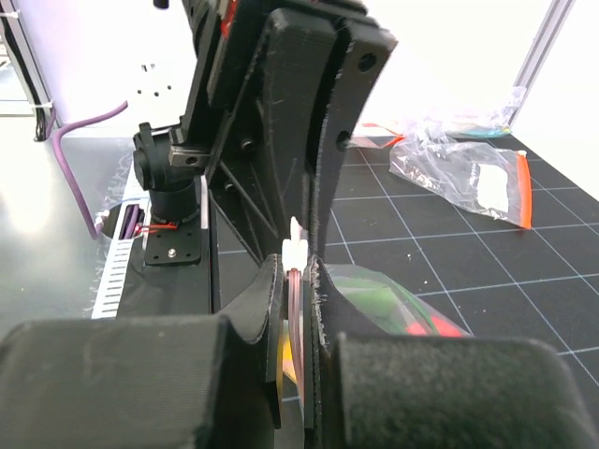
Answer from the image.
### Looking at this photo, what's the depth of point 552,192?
26.9 in

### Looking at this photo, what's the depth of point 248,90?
5.5 in

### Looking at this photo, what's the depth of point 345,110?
5.7 in

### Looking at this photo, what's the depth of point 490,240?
22.1 in

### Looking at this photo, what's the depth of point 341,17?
5.1 in

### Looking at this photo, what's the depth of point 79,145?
26.0 in

